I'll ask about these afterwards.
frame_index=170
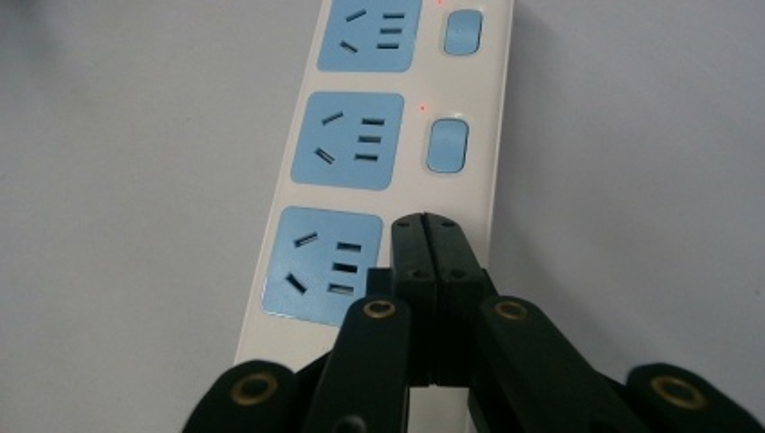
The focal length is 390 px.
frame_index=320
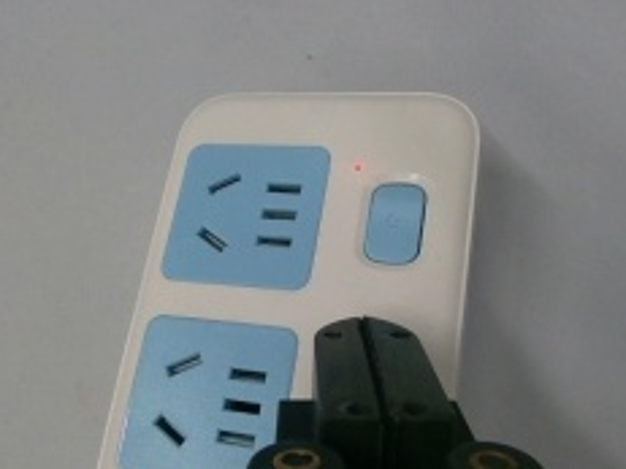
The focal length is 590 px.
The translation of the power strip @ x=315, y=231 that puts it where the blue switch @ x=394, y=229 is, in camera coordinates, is 1.6 cm right, 0.0 cm up and 0.4 cm back.
